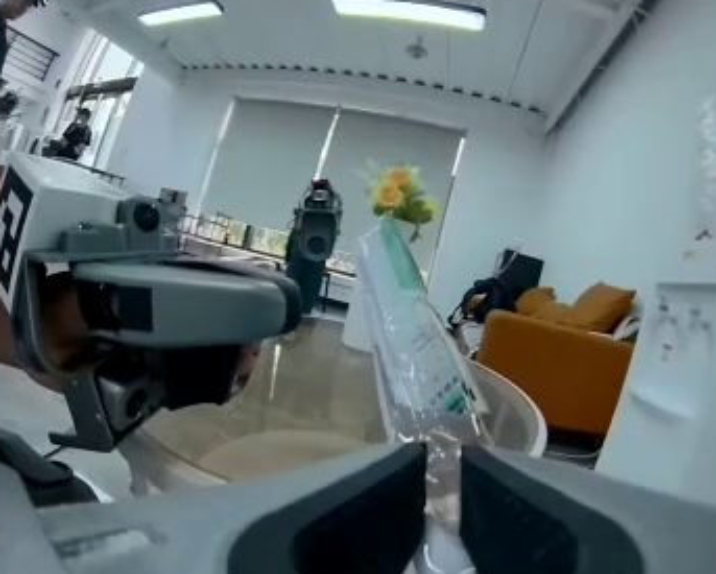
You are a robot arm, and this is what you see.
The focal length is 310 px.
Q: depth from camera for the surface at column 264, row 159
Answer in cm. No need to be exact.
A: 437
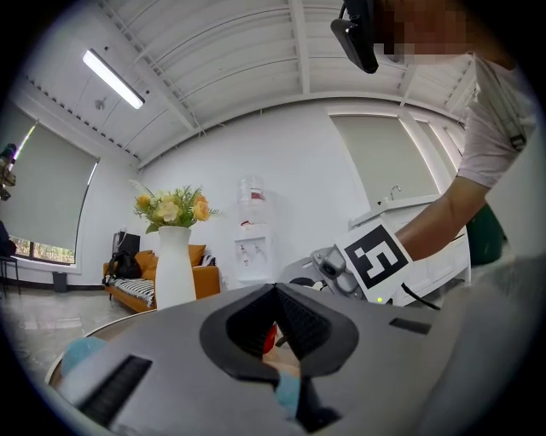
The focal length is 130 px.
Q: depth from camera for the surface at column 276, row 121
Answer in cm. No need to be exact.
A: 168
